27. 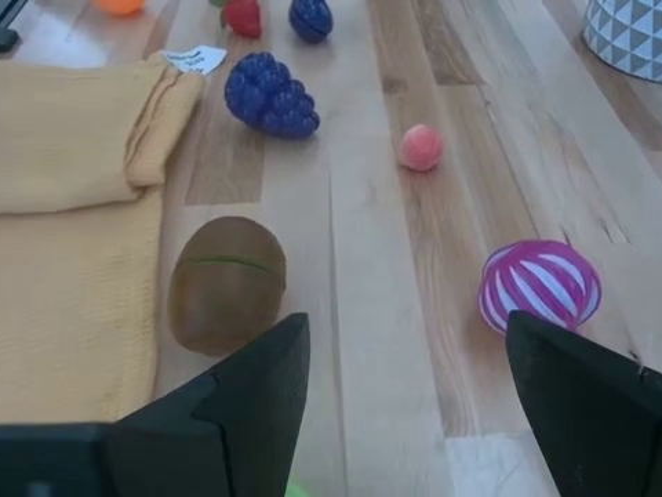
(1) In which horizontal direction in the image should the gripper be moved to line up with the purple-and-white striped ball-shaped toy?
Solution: Right.
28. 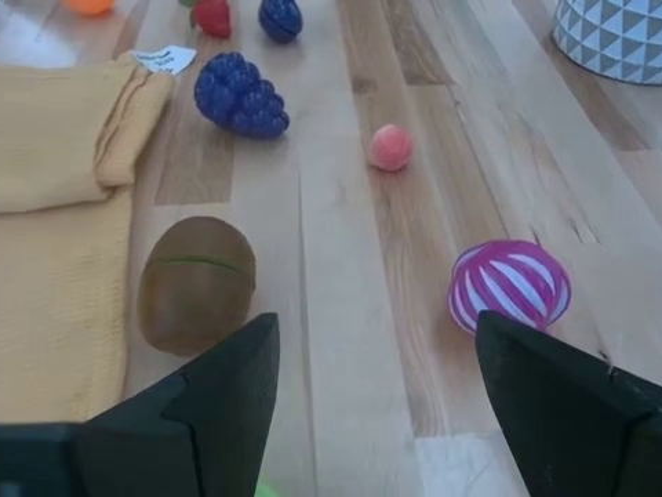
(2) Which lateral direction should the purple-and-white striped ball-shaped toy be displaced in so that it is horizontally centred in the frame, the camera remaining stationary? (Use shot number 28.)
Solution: Left.
